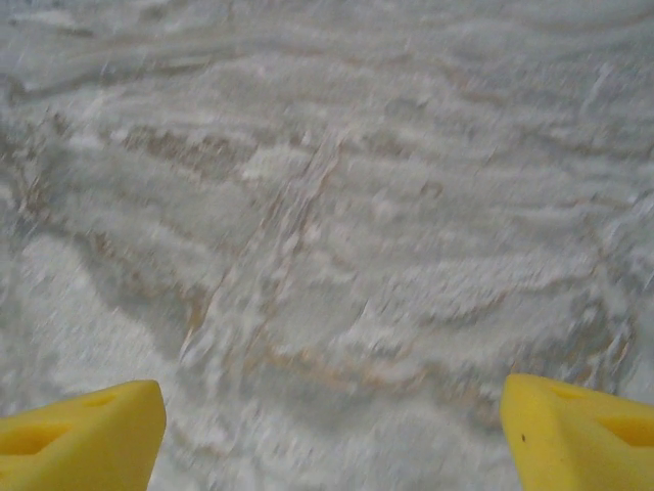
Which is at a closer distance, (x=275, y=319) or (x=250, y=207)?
(x=275, y=319)

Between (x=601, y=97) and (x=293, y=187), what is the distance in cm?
23.6

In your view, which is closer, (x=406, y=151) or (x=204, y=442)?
(x=204, y=442)

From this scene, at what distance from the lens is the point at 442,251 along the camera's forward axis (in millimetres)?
257

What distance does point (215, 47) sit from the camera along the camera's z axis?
0.380 meters

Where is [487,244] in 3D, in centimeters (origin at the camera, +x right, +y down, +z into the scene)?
(10.1, 0.0, 25.4)

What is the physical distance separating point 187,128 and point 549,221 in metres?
0.287

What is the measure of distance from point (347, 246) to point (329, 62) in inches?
7.05

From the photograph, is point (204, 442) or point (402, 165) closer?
point (204, 442)

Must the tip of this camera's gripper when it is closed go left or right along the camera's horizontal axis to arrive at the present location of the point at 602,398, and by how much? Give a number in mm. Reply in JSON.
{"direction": "right", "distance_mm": 52}

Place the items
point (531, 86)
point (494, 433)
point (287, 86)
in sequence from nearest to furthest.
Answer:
1. point (494, 433)
2. point (531, 86)
3. point (287, 86)

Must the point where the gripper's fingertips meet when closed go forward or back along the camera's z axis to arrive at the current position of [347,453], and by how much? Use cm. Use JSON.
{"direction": "forward", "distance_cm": 12.1}

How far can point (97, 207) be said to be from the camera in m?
0.315

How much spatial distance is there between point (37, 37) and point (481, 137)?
1.549ft

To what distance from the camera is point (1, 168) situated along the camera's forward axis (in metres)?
0.349

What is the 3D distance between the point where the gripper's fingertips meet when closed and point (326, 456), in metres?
0.145

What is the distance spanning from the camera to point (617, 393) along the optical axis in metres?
0.208

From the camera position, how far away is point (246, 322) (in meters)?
0.255

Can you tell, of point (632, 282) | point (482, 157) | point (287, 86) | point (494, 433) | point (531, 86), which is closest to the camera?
point (494, 433)

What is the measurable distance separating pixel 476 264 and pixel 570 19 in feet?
0.790

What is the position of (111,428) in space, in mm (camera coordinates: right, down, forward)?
(-41, 34, 74)

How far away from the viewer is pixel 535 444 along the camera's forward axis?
80 millimetres

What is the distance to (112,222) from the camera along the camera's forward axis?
0.306 metres

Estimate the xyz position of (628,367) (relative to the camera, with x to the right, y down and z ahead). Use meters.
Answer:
(0.161, 0.066, 0.212)

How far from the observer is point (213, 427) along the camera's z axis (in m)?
0.231

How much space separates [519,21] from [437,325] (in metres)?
0.276

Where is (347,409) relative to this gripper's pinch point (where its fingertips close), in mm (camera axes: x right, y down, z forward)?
(10, 57, 131)
